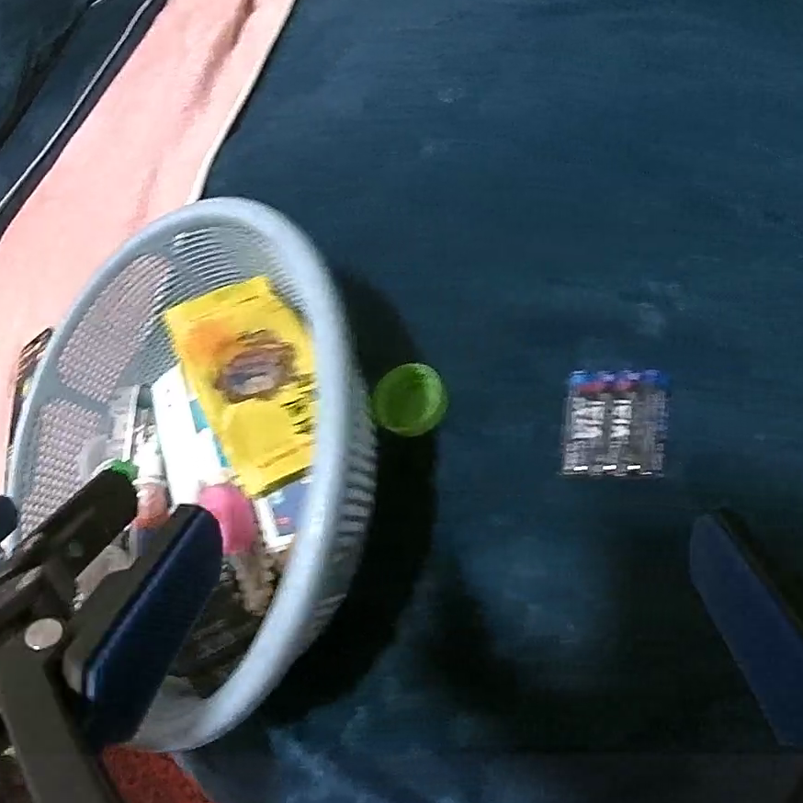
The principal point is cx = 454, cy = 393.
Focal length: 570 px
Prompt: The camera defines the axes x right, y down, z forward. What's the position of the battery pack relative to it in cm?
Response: [6.4, 2.2, 20.8]

